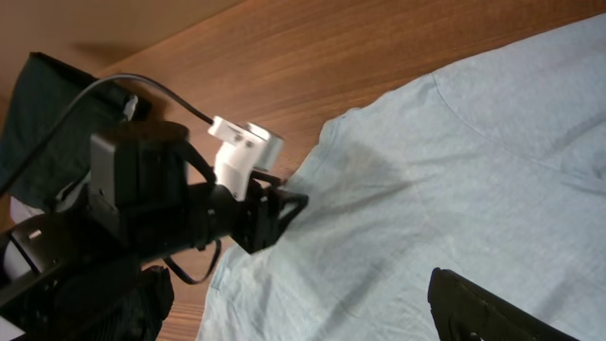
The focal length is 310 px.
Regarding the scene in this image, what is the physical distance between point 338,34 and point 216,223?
0.317 meters

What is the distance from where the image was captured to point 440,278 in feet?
0.293

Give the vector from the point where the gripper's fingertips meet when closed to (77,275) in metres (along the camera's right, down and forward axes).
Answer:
(-0.144, 0.034, 0.102)

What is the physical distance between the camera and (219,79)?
529mm

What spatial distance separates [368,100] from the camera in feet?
1.313

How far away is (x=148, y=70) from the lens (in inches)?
24.64

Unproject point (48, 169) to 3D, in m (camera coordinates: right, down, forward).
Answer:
(-0.414, -0.001, 0.500)

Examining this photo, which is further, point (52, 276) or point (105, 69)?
point (105, 69)

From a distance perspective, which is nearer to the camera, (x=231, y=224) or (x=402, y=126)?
(x=231, y=224)

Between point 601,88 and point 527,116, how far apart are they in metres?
0.063

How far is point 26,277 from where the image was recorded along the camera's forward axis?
187 millimetres

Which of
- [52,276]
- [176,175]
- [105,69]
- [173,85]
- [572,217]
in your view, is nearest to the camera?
[52,276]

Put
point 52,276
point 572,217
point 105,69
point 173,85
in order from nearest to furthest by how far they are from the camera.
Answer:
point 52,276 < point 572,217 < point 173,85 < point 105,69

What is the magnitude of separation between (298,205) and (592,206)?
0.286 metres

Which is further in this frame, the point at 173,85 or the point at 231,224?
the point at 173,85

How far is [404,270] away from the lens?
339 millimetres

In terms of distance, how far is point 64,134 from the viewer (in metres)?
0.512

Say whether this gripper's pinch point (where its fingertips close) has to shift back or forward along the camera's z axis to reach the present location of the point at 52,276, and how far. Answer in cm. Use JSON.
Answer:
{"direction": "forward", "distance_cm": 9.5}

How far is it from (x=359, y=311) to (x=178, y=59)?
53.8 cm

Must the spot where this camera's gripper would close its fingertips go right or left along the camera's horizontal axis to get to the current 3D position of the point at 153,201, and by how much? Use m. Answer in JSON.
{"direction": "left", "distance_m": 0.116}

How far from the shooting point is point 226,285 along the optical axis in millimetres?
434

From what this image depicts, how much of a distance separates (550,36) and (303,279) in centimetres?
39.0

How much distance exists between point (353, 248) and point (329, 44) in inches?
11.31

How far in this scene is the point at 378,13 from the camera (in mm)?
421

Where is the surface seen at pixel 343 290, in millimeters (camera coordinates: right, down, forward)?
(51, 143, 362)

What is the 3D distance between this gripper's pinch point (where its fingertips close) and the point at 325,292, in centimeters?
30.1

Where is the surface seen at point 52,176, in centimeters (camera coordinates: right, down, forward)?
(-40.1, 1.2, 49.2)
